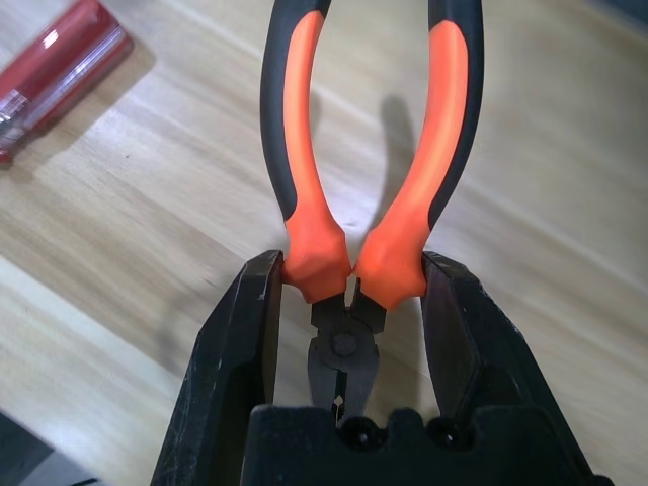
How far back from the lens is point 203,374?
Somewhere near 79 mm.

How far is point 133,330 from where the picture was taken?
Depth: 174 mm.

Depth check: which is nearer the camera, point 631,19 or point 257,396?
Closer: point 257,396

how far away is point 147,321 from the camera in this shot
174 mm from the camera.

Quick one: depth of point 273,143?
Roughly 111 mm from the viewpoint.

